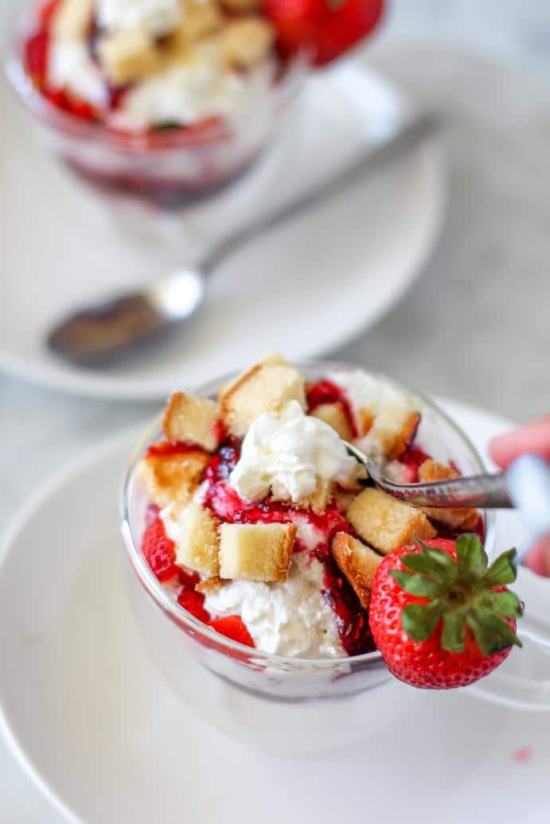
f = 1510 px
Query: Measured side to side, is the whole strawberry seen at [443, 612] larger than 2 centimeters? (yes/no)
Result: yes
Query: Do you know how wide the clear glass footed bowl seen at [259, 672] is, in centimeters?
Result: 9.9
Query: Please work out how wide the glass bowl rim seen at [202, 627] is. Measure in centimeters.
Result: 8.8
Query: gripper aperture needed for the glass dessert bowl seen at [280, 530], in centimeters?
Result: 9.2
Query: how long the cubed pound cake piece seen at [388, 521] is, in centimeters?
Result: 2.2
